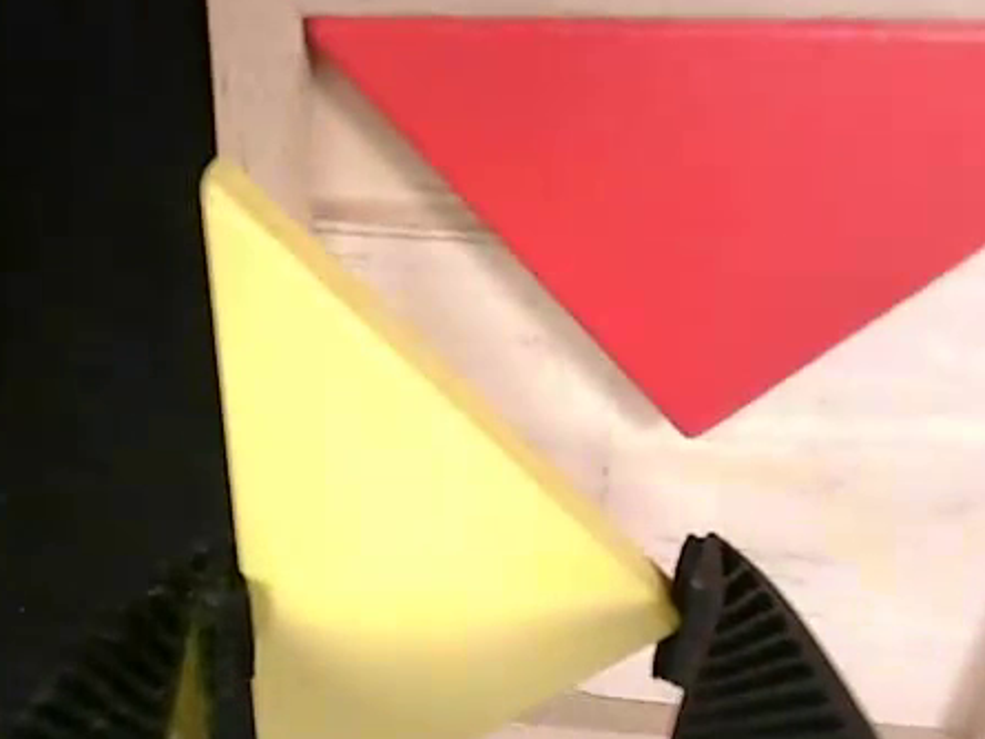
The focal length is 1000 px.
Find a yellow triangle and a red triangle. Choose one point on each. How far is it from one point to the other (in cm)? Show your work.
Yellow triangle: pixel (384, 563), depth ≈ 11.5 cm
Red triangle: pixel (716, 184), depth ≈ 12.4 cm
Offset in the image plane ≈ 6.1 cm
Depth offset = 12.4 − 11.5 = 0.9 cm
Distance = √(offset in the image plane² + depth offset²) = √(6.1² + 0.9²) = 6.2 cm
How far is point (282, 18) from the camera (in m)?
0.118
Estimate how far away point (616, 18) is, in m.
0.116
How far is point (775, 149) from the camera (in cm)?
12.1
